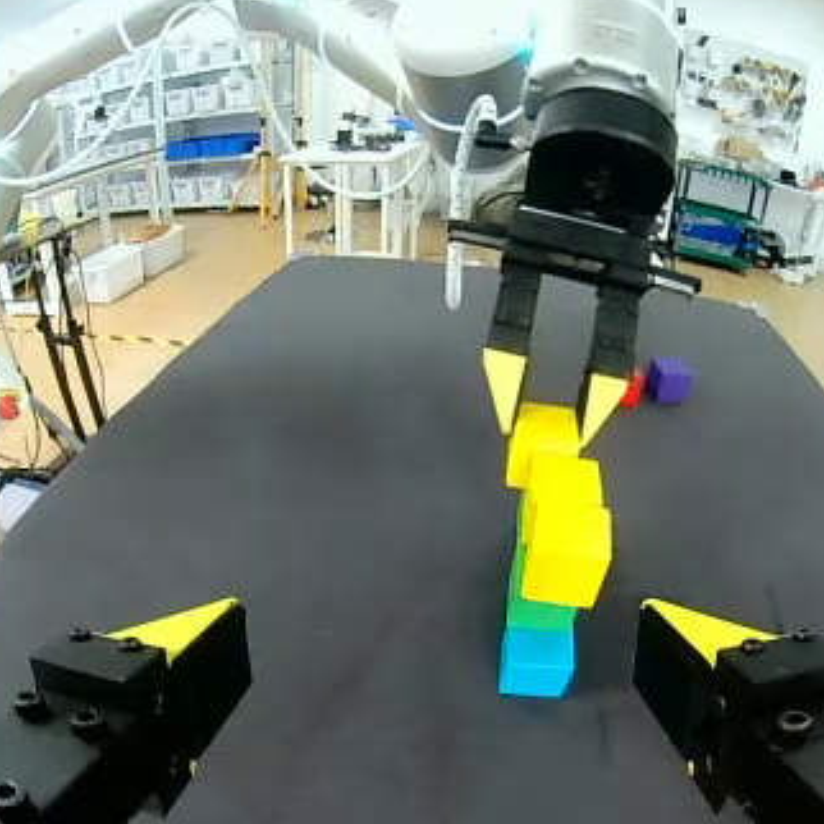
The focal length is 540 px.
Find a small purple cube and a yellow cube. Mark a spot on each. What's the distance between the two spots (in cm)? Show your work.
Small purple cube: pixel (669, 374), depth ≈ 44.8 cm
Yellow cube: pixel (543, 431), depth ≈ 25.3 cm
Gap across the image ≈ 14.9 cm
Depth gap = 44.8 − 25.3 = 19.5 cm
Total distance = √(gap across the image² + depth gap²) = √(14.9² + 19.5²) = 24.5 cm
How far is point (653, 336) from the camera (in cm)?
58.2
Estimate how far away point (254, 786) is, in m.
0.178
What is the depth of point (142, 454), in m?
0.352
